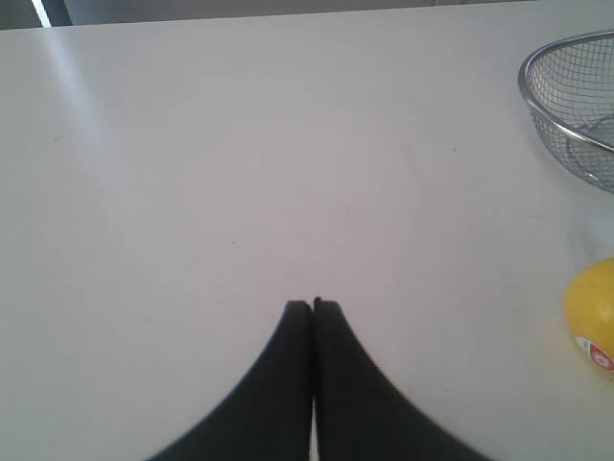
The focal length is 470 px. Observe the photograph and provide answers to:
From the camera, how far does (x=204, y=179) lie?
392mm

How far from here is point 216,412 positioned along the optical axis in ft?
0.235

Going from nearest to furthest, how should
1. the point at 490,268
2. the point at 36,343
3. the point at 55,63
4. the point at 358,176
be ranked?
the point at 36,343, the point at 490,268, the point at 358,176, the point at 55,63

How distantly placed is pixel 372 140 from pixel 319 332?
34.6cm

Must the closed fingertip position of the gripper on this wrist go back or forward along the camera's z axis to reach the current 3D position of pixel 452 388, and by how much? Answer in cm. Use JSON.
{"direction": "forward", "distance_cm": 12.3}

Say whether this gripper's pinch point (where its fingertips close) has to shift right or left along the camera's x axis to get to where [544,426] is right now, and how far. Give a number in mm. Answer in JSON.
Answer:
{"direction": "right", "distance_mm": 111}

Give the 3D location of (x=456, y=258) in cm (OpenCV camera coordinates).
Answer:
(9.9, 3.3, 31.2)

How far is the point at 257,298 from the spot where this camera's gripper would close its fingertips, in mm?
177

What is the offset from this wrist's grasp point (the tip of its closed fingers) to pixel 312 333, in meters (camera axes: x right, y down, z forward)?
(0.000, -0.006, -0.023)

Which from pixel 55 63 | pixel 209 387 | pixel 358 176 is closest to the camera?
pixel 209 387

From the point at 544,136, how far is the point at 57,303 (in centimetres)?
35.4

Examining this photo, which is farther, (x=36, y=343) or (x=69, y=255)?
(x=69, y=255)

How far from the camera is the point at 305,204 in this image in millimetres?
362

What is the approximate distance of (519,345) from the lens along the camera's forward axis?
261mm

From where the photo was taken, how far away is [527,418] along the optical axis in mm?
229

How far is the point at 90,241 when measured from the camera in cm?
33.7

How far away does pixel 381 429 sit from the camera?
6.6 cm

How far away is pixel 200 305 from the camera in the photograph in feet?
0.948

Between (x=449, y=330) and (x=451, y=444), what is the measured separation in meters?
0.219

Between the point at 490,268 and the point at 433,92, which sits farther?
the point at 433,92

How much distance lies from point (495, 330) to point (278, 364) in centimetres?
21.8

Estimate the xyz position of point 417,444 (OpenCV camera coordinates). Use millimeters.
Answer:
(15, 31, 62)

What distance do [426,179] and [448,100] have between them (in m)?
0.136

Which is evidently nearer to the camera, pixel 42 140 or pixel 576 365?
pixel 576 365

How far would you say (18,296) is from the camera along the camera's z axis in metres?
0.299

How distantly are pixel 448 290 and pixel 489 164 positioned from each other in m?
0.146

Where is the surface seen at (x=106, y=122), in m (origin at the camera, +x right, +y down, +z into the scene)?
(-0.198, -0.086, 0.474)
